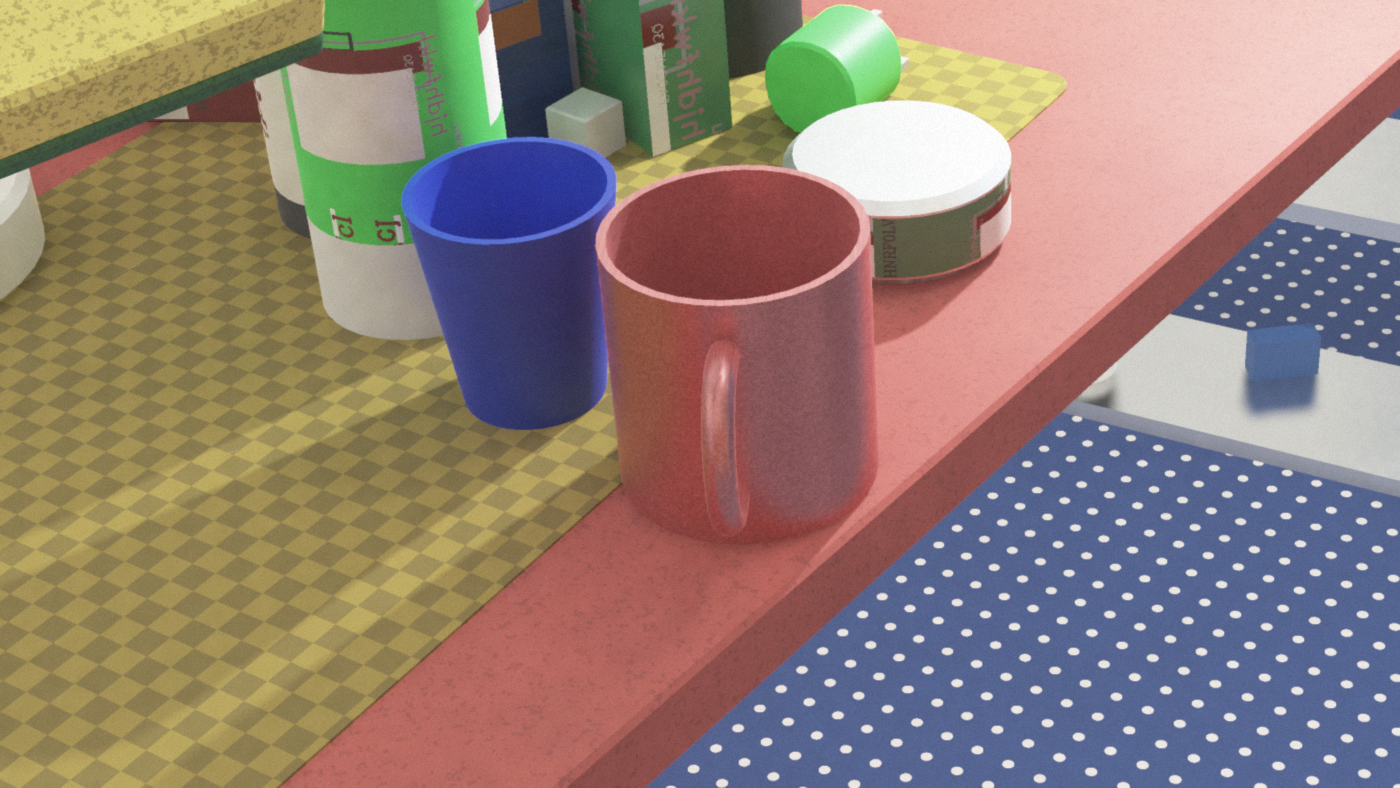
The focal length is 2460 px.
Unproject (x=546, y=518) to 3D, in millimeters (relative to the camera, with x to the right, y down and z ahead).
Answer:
(-50, 40, 799)

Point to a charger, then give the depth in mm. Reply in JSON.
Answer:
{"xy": [833, 66], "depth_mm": 972}

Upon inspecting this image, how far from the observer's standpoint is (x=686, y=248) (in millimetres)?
811

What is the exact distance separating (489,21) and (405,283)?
98mm

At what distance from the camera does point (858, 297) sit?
2.479 ft

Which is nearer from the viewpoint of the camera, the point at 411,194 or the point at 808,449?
the point at 808,449

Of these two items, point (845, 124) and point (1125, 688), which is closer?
point (845, 124)

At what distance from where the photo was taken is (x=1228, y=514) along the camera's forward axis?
2.127m

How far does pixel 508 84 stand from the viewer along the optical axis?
992 mm

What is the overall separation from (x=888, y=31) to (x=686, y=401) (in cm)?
29.4

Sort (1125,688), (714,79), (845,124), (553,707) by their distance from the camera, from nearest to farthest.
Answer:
(553,707) → (845,124) → (714,79) → (1125,688)

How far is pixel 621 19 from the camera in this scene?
0.975m

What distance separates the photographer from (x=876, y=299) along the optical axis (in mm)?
897

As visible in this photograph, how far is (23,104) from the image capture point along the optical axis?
51.2 cm

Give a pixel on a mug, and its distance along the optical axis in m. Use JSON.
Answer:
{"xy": [741, 351], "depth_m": 0.740}

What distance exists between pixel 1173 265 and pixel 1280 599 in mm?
1175

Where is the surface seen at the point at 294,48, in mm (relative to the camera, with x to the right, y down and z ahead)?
(-91, -77, 552)

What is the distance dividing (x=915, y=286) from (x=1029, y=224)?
0.061 meters

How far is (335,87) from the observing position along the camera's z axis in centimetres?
84.0
